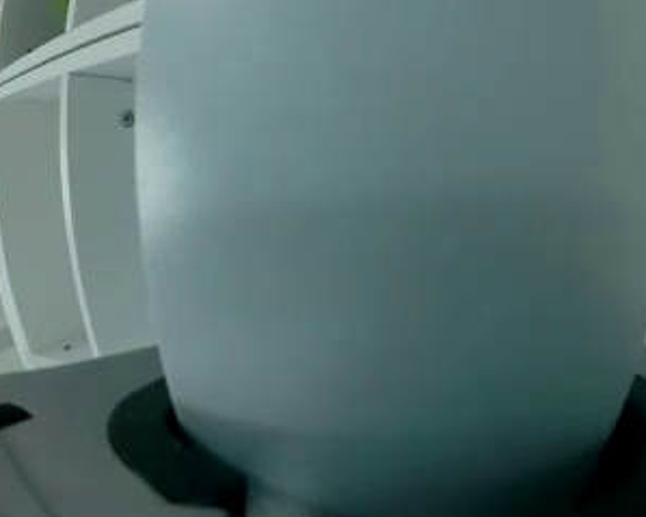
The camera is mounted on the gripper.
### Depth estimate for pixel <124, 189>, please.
Pixel <124, 189> is at a depth of 0.286 m.

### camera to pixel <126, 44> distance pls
Judging by eye, pixel <126, 44> is 0.163 m from the camera.

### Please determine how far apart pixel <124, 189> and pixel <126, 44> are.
The direct distance between pixel <124, 189> and pixel <126, 44> works out to 0.150 m.

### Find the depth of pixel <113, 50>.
The depth at pixel <113, 50> is 0.171 m.

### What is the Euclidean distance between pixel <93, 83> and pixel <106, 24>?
The segment joining pixel <93, 83> and pixel <106, 24> has a length of 0.076 m.

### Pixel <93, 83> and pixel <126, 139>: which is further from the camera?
Looking at pixel <93, 83> and pixel <126, 139>, the one further back is pixel <126, 139>.

